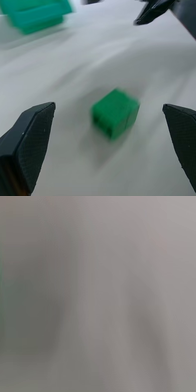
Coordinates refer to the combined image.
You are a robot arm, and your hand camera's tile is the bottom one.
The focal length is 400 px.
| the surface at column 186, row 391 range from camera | 7 inches |
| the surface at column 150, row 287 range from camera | 9 inches |
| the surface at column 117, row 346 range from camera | 8 inches |
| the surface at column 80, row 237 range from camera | 10 inches |
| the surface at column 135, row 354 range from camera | 8 inches |
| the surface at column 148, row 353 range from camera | 8 inches |
